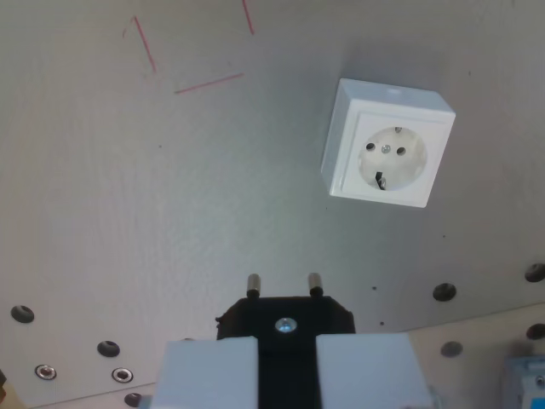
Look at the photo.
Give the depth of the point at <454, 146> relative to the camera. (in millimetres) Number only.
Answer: 351
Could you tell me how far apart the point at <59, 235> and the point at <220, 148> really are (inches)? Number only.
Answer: 5.5
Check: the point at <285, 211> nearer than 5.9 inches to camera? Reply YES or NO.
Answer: NO.
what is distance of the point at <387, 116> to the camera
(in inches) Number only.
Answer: 11.4
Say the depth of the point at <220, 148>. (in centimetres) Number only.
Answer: 34.9
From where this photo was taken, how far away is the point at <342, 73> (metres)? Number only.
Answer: 0.327
